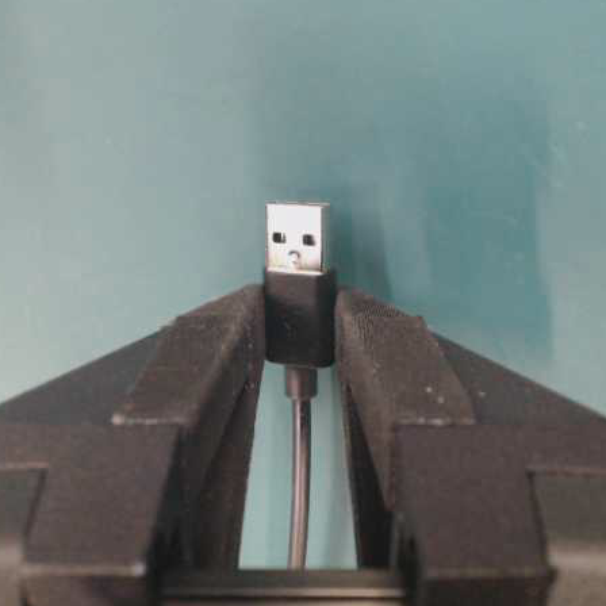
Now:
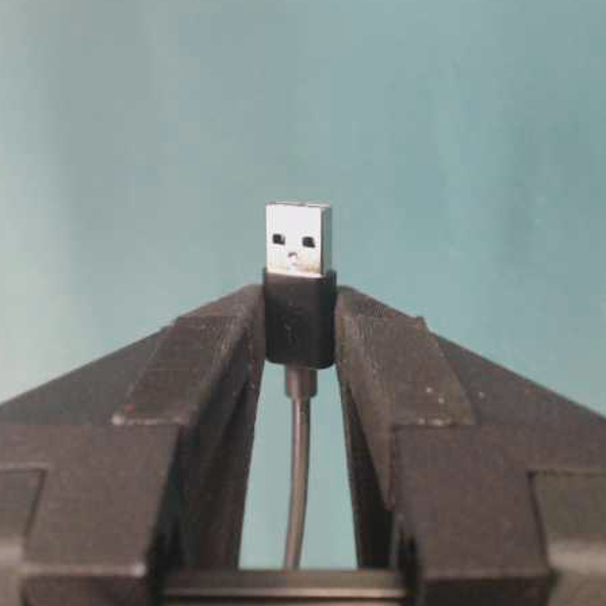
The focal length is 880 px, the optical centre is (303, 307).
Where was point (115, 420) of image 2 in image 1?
on the gripper
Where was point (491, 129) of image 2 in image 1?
[501, 56]
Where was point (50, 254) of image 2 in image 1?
out of view
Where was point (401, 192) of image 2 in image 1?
[372, 149]
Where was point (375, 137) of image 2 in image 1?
[334, 69]
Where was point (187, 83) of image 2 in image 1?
out of view
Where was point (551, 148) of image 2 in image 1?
[587, 83]
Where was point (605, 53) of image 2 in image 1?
out of view
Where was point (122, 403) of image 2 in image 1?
on the gripper
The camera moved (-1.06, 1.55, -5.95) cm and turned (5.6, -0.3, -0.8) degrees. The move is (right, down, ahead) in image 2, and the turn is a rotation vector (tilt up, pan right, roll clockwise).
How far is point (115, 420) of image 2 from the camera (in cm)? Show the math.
Same point in image 1: it moves with the camera, so can't triangulate
Depth by eye ~ 8.1 cm
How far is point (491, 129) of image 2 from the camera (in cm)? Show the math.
Same point in image 1: (501, 56)
Lens distortion: small
Corrected for the turn = (501, 56) rotated by (-5.6, 0.3, 0.8) degrees = (504, 149)
Parallax in y = 149 - 129 = 20 px
Pixels from centre = 149 - 307 = -158 px
Depth = (focal length * move down - pixels from centre * move ahead) / parallax = (880 * 1.55 - (-158) * (-5.95)) / 20 = (1364 - 940.1) / 20 = 423.9 / 20 = 21.2 cm
